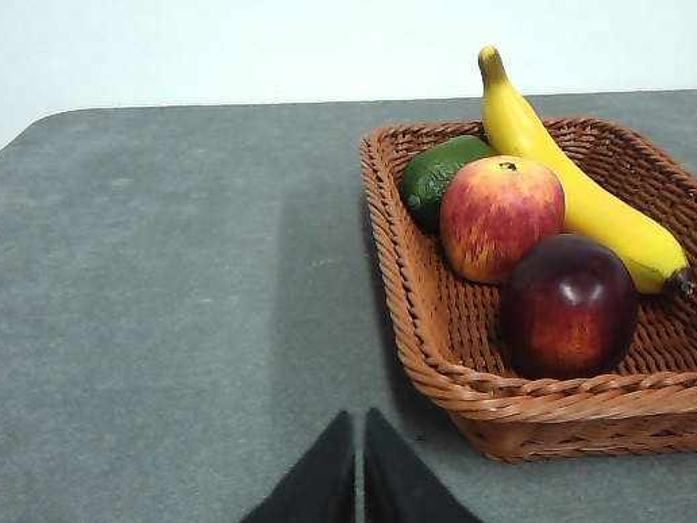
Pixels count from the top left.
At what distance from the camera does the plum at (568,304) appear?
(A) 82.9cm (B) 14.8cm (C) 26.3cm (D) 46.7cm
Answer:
C
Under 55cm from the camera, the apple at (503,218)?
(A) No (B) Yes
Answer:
B
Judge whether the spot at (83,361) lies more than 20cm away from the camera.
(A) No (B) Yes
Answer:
B
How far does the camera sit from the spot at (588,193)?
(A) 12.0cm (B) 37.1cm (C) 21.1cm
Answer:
B
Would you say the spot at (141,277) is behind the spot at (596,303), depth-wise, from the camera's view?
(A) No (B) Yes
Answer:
B
